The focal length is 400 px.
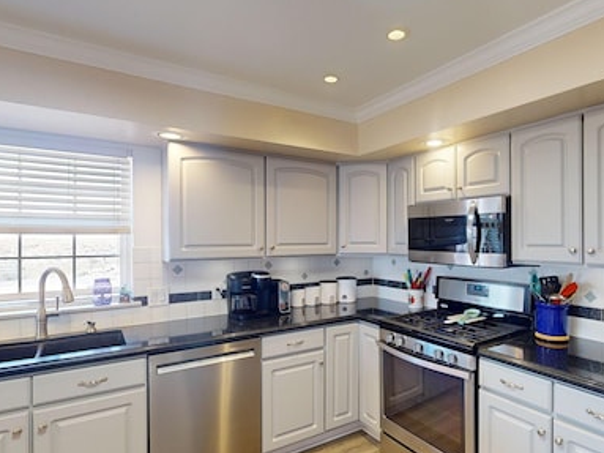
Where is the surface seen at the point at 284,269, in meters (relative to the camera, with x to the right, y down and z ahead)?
(-0.11, 0.36, 3.35)

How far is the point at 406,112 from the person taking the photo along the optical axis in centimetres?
255

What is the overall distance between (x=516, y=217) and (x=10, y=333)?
2.92 meters

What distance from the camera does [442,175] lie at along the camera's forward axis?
8.46 ft

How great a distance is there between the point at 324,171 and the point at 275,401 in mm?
1728

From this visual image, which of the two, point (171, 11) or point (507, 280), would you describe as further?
point (507, 280)

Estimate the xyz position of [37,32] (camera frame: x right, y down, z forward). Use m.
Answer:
(-1.20, -0.90, 2.09)

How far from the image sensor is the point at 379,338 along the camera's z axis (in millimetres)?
2650

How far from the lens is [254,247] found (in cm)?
291

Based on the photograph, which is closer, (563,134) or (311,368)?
(563,134)

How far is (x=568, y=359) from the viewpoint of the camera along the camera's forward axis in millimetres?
1708

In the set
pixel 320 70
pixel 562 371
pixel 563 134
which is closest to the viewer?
pixel 562 371

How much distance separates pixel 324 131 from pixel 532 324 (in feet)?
6.21

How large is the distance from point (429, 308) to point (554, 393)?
4.66 feet

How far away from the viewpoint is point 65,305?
269cm

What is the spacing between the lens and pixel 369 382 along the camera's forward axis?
278 cm

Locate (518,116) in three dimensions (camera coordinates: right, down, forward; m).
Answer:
(1.13, -0.57, 1.93)

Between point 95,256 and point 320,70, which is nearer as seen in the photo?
point 320,70

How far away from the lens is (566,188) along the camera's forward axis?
1824 millimetres

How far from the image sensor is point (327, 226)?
320 cm

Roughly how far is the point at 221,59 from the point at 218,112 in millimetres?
347

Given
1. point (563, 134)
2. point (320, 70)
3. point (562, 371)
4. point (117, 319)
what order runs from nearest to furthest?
point (562, 371) < point (563, 134) < point (320, 70) < point (117, 319)

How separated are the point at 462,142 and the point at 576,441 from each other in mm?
1723
